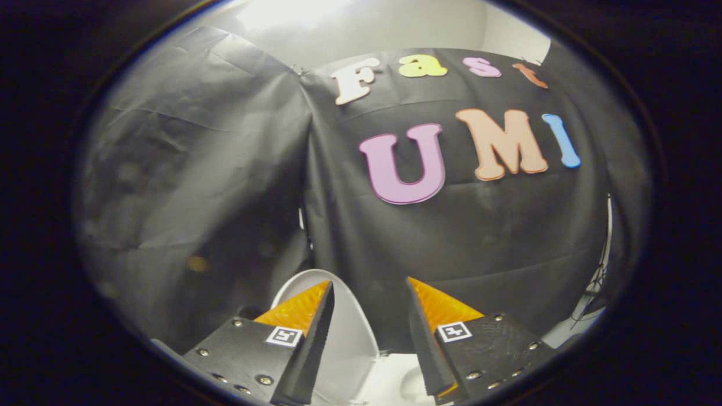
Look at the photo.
**Looking at this photo, is the spot at pixel (x=214, y=248) or the spot at pixel (x=299, y=92) farther from where the picture was taken?**
the spot at pixel (x=299, y=92)

**Given 100 cm, is the spot at pixel (x=462, y=180) nearer the camera than that?**
yes

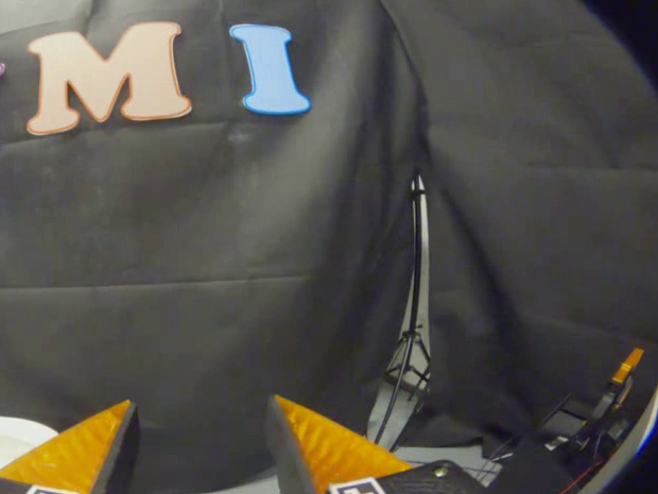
**Looking at this photo, is the thin black stand at (x=412, y=322) or the spot at pixel (x=75, y=171) farther from where the picture was taken?**
the thin black stand at (x=412, y=322)

**Given 100 cm, is the spot at pixel (x=241, y=404) nearer the camera than that?**
yes

